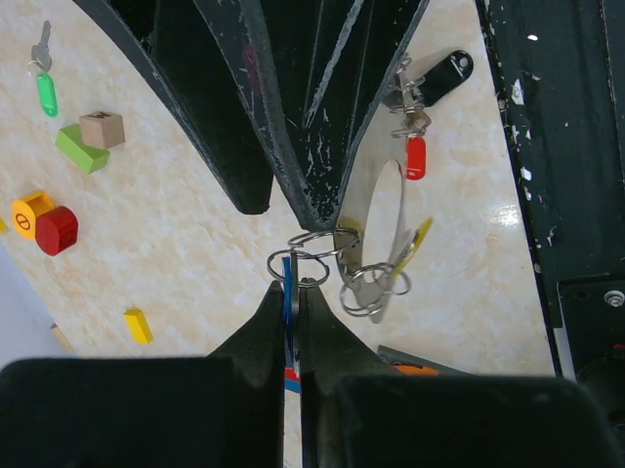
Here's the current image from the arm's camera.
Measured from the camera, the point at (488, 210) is 34.7 cm away.
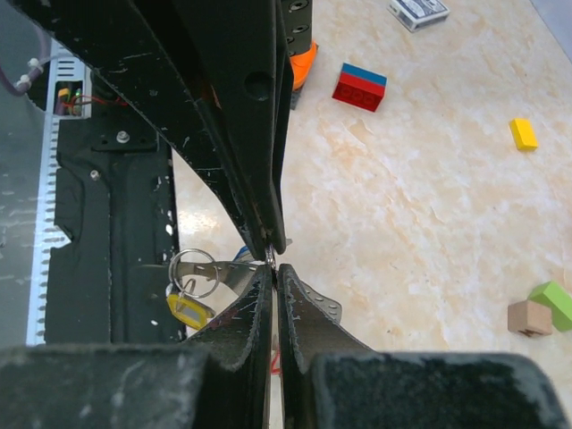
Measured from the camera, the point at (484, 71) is 62.6 cm away.
